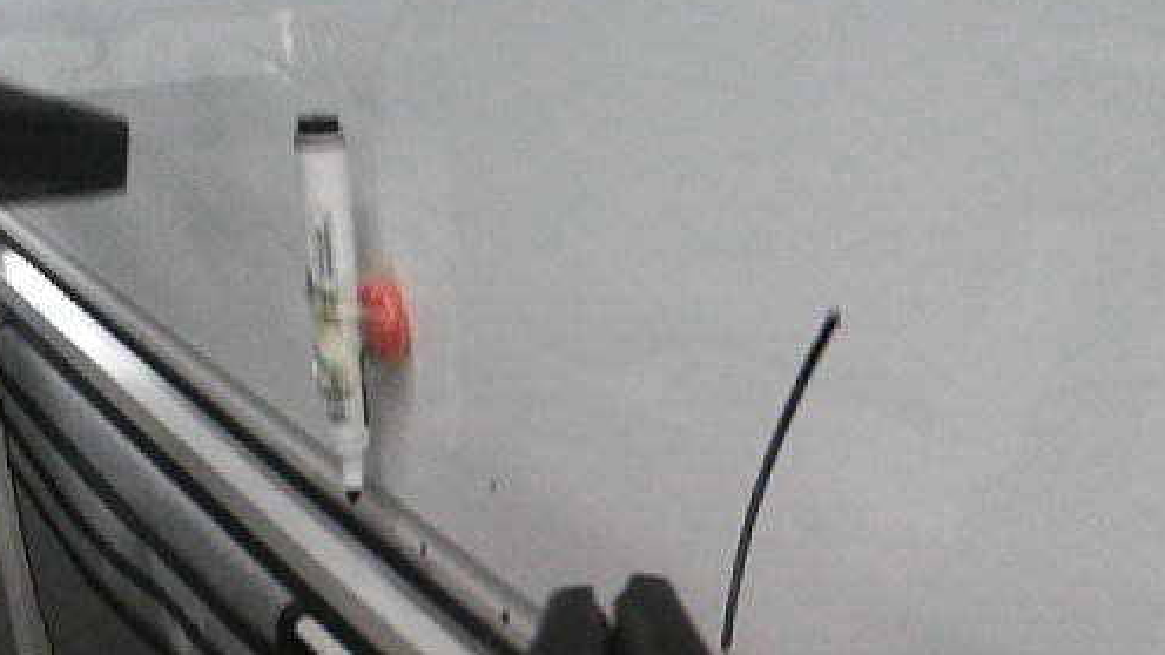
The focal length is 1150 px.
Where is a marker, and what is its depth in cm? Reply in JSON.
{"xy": [315, 144], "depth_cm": 34.7}
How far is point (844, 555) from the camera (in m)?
0.263
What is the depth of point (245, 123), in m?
0.421
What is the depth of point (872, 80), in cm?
22.8
